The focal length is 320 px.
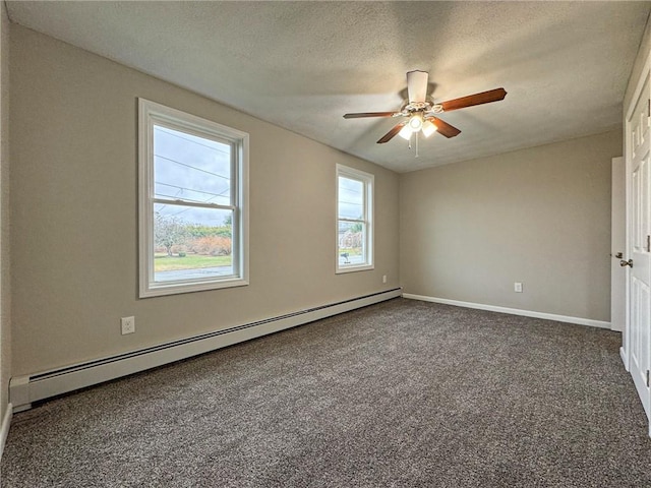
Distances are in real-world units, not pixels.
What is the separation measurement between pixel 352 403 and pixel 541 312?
11.5 feet

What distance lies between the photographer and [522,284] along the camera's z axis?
4.41 metres

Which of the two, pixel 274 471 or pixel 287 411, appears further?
pixel 287 411

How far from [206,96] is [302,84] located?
3.02ft

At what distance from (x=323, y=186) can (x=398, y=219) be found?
2.04 metres

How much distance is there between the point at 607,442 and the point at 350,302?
3.19 m

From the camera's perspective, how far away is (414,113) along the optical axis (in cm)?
262

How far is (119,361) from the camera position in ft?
7.80

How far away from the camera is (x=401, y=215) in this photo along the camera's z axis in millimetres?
5785

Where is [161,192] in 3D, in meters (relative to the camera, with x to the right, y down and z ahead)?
(-1.41, -0.44, 2.73)

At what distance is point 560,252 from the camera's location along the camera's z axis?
162 inches

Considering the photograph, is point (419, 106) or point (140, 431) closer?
point (140, 431)

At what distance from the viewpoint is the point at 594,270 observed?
3875mm

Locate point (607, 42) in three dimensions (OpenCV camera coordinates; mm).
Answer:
(1859, -1330, 2094)

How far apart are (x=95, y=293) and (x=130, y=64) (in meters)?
1.74

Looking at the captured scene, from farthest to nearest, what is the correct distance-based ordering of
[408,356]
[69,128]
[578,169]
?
[578,169], [408,356], [69,128]

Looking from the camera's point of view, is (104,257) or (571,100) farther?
(571,100)

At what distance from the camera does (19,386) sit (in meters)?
1.93

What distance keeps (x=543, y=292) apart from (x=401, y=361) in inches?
107

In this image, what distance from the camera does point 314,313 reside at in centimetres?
406

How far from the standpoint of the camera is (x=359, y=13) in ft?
6.05

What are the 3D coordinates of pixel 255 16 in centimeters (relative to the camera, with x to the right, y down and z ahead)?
(-41, -135, 189)

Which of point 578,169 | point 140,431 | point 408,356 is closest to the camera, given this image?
point 140,431
